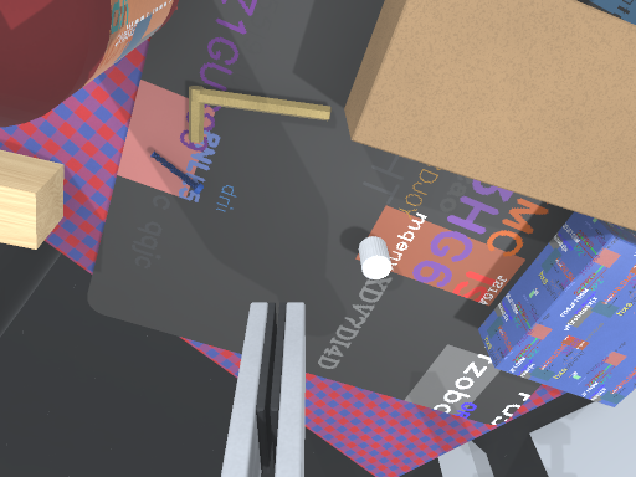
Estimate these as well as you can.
For this image, is the hex key located at (245, 103) less than 50 centimetres away from the camera? Yes or no? yes
Please tell me the depth of the cap located at (374, 257) as seen from the camera. (Unit: cm) 27.8 centimetres
Is the gap between the camera and the cube located at (29, 199) smaller than 13 centimetres? Yes or no? no
Is the bolt located at (178, 173) set back farther from the camera than the box located at (507, 97)? Yes or no? yes
Please compute the straight-line distance between the box located at (507, 97) and the cap located at (374, 257). (Unit: cm) 11.0 centimetres
